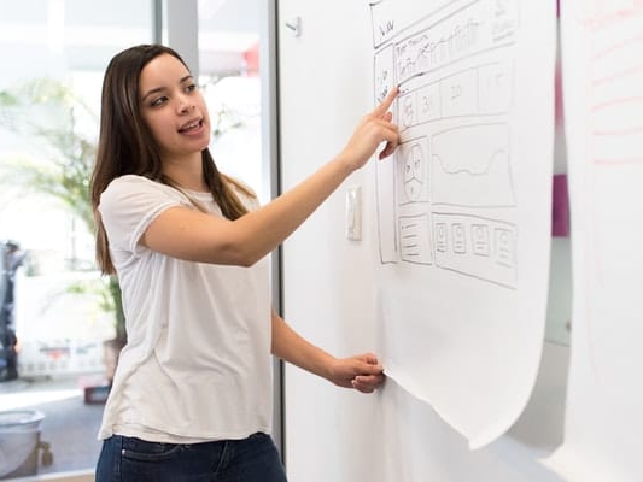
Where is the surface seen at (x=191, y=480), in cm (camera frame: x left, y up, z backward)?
(21, -39, -127)

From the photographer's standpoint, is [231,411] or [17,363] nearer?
[231,411]

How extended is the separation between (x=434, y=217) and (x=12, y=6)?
202cm

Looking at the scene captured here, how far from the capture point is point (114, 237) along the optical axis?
1.27 metres

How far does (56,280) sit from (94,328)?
0.23 meters

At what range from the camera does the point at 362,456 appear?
56.9 inches

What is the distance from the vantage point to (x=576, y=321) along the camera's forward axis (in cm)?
74

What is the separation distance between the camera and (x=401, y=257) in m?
1.18

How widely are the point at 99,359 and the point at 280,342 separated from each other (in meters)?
1.60

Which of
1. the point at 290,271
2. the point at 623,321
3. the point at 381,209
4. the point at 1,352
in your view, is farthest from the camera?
the point at 1,352

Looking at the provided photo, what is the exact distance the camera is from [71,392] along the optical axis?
9.45 feet

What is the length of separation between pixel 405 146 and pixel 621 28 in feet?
1.64

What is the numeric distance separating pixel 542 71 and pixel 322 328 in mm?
963

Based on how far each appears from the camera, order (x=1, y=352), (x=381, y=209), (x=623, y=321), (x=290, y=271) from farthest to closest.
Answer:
(x=1, y=352) > (x=290, y=271) > (x=381, y=209) > (x=623, y=321)

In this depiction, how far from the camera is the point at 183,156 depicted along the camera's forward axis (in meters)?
1.38

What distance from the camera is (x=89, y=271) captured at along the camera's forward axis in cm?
272

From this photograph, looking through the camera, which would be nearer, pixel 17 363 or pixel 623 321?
pixel 623 321

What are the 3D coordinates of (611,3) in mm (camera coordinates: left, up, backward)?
(-251, 207, -664)

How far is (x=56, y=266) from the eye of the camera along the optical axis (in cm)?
268

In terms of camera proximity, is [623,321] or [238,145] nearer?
[623,321]

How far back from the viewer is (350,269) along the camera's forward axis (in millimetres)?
1450

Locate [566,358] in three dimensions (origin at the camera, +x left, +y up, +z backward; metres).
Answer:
(-0.25, -0.12, -0.79)

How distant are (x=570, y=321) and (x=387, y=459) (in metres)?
0.66
